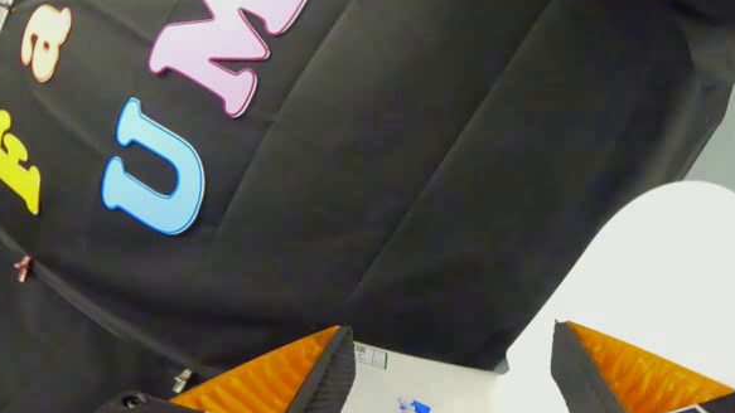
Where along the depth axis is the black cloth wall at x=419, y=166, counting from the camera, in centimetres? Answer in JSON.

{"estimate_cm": 87.3}

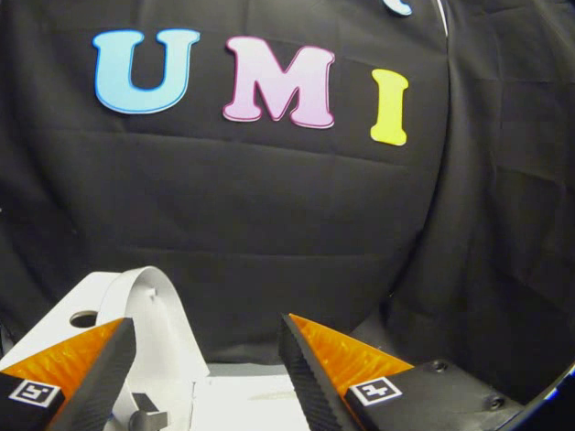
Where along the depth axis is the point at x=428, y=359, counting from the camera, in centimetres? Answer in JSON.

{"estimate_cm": 105.8}

